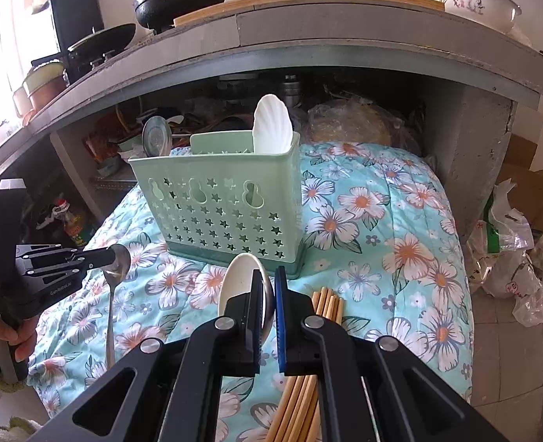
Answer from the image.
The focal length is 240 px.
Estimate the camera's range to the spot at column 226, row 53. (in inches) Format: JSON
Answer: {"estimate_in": 12.4}
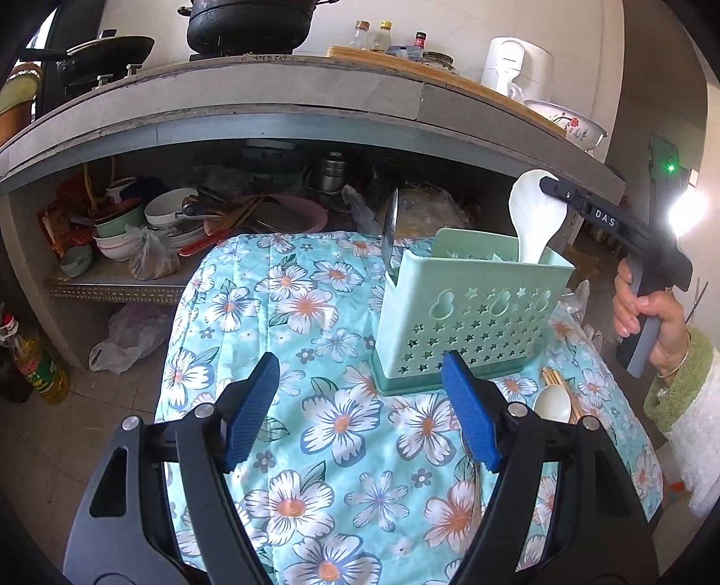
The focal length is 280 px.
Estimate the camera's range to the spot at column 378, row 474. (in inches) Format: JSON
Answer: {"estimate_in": 7.1}
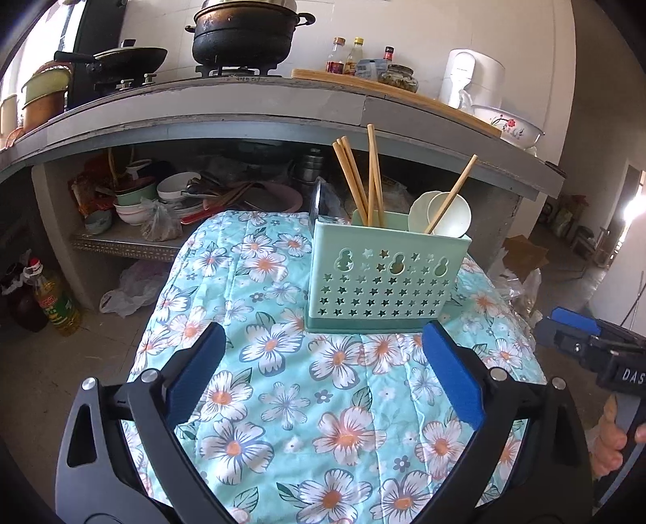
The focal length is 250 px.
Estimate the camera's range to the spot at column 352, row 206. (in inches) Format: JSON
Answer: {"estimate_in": 26.0}
